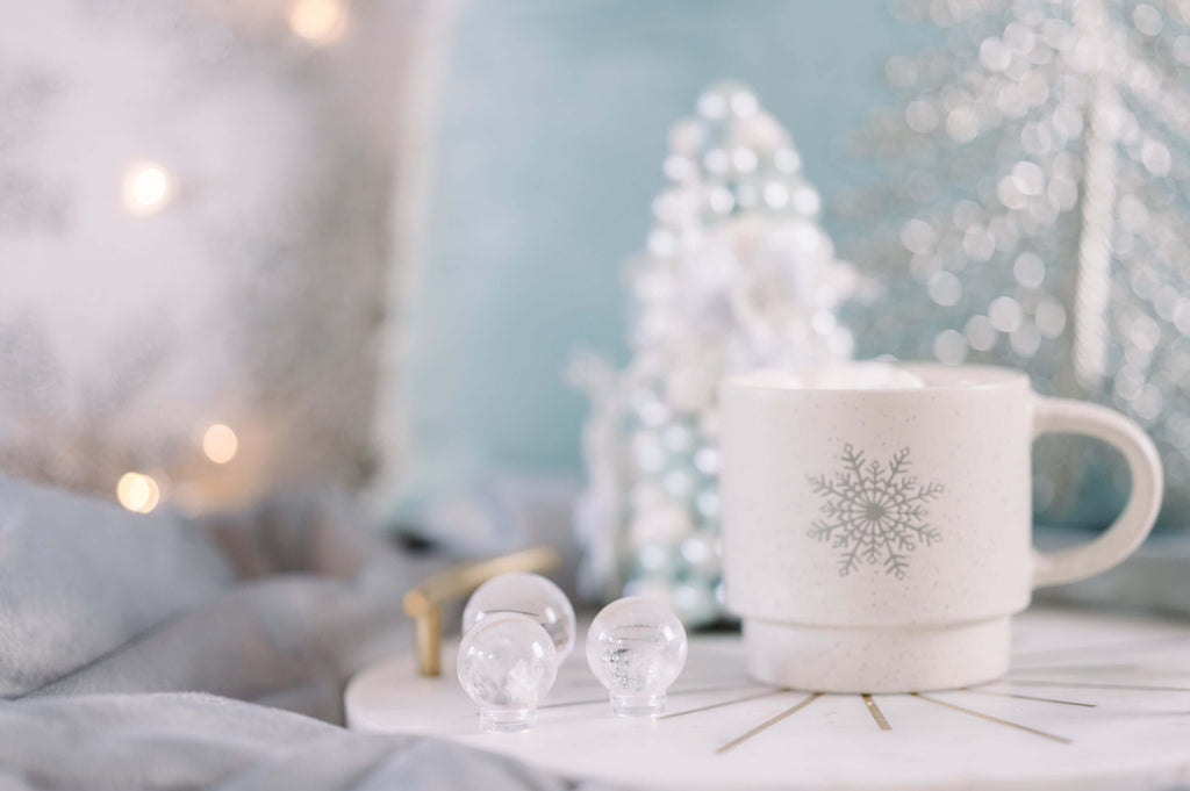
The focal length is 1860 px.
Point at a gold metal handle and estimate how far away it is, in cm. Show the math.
Pixel: (457, 588)
Edges: (414, 631), (546, 546)
Span in the image = sqrt((546 - 414)^2 + (631 - 546)^2) = 157 px
Actual span: about 4.7 cm
Depth = focal length * actual span / span in the image = 1860 * 4.7 / 157 = 55.7 cm
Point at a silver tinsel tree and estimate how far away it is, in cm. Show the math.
Pixel: (700, 332)
Edges: (629, 589), (766, 113)
Span in the image = sqrt((766 - 629)^2 + (589 - 113)^2) = 495 px
Actual span: about 16.5 cm
Depth = focal length * actual span / span in the image = 1860 * 16.5 / 495 = 62.0 cm
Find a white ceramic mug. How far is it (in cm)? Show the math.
Pixel: (900, 520)
Edges: (725, 559), (1156, 459)
Span in the image = sqrt((1156 - 725)^2 + (559 - 459)^2) = 442 px
Actual span: about 12.1 cm
Depth = focal length * actual span / span in the image = 1860 * 12.1 / 442 = 50.9 cm
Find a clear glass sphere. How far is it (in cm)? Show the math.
Pixel: (507, 670)
Edges: (503, 732), (509, 612)
Span in the image = sqrt((509 - 503)^2 + (732 - 612)^2) = 120 px
Actual span: about 3.1 cm
Depth = focal length * actual span / span in the image = 1860 * 3.1 / 120 = 48.0 cm
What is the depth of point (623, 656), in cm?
49.0
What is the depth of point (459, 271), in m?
0.79
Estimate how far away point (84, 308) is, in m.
0.63
